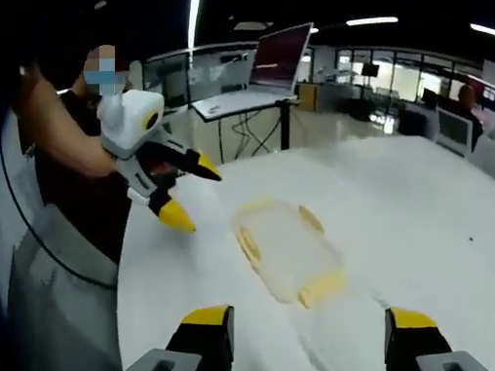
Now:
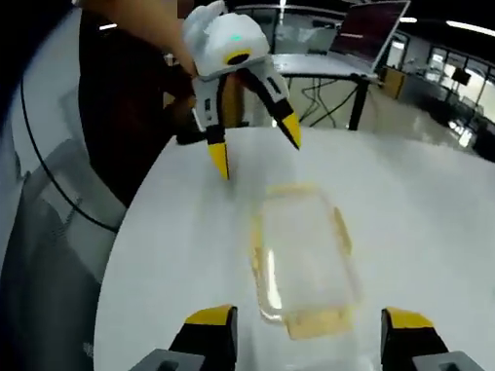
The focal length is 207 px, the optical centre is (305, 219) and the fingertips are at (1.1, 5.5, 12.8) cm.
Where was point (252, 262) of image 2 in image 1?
[251, 262]
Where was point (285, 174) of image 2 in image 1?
[247, 197]
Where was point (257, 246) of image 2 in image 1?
[252, 248]
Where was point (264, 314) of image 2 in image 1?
[277, 297]
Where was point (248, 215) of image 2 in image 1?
[231, 232]
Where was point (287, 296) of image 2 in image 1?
[289, 279]
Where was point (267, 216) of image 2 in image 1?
[248, 226]
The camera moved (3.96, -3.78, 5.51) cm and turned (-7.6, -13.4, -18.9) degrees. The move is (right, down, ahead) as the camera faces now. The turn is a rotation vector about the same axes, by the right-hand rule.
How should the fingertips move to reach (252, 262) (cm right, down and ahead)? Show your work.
In image 1: (251, 262)
Lens distortion: small
Corrected for the turn = (251, 262) rotated by (7.6, 13.4, 18.9) degrees = (294, 222)
Parallax in x = 294 - 252 = 42 px
Pixels from centre = 294 - 305 = -11 px
Depth = (focal length × move right - pixels from centre × move ahead) / parallax = (207 × 3.96 - (-11) × 5.51) / 42 = (819.72 - (-60.61)) / 42 = 880.33 / 42 = 21.0 cm
Right of the camera ≈ -5.5 cm
Down from the camera ≈ 4.5 cm
Offset = (right, down, depth) - fingertips = (-5.5, 4.5, 21.0) - (1.1, 5.5, 12.8) = (-6.6, -1.0, 8.2) cm
Would closing now pinch that exact spot? no
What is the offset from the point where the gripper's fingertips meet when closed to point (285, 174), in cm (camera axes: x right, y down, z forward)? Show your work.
In image 1: (247, 197)
Lens distortion: small
Corrected for the turn = (247, 197) rotated by (7.6, 13.4, 18.9) degrees = (310, 160)
Parallax in x = 310 - 285 = 25 px
Pixels from centre = 310 - 305 = 5 px
Depth = (focal length × move right - pixels from centre × move ahead) / parallax = (207 × 3.96 - 5 × 5.51) / 25 = (819.72 - 27.55) / 25 = 792.17 / 25 = 31.7 cm
Right of the camera = (x - centre x) × depth / focal length = (285 - 305) × 31.7 / 207 = -3.1 cm
Down from the camera = (y - centre y) × depth / focal length = (174 - 219) × 31.7 / 207 = -6.9 cm
Offset = (right, down, depth) - fingertips = (-3.1, -6.9, 31.7) - (1.1, 5.5, 12.8) = (-4.2, -12.4, 18.9) cm
Would closing now pinch that exact spot? no
